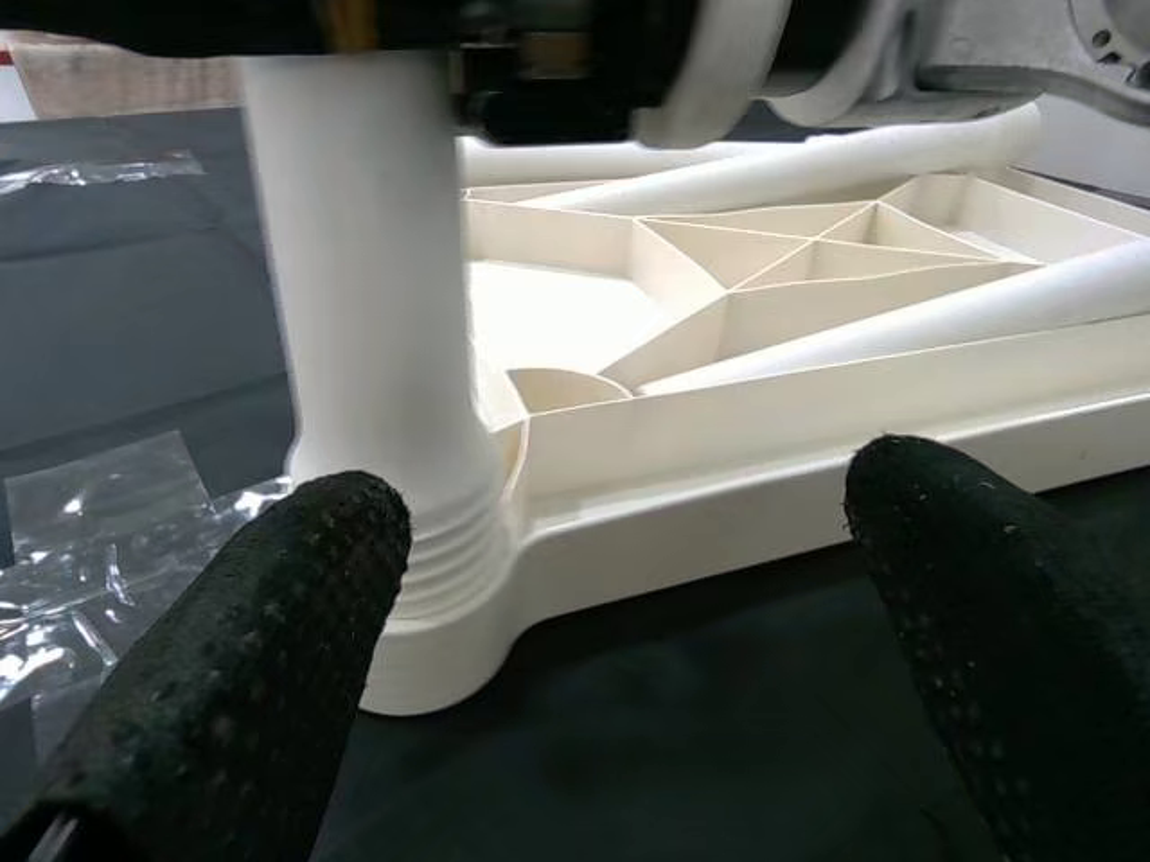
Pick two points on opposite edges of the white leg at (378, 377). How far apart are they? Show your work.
Actual size ≈ 3.4 cm
Edge pixels: (293, 389), (469, 365)
Size in pixels = √((469 - 293)² + (389 - 365)²) = 178 px
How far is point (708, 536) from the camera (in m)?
0.199
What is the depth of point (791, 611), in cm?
20.1
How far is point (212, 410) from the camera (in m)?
0.275
